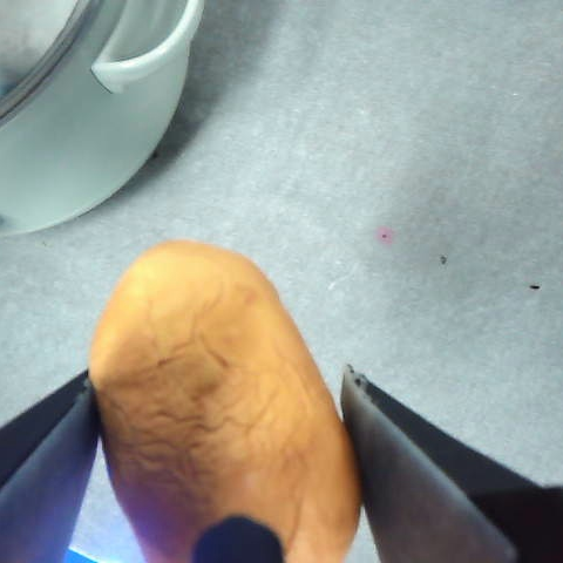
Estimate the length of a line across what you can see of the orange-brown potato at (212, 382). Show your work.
Actual size: about 5.8 cm
Edge pixels: (180, 240), (243, 514)
Size in pixels = sqrt((243 - 180)^2 + (514 - 240)^2) = 281 px
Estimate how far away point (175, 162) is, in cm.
35.6
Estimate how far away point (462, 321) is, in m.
0.32
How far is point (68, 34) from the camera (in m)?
0.22
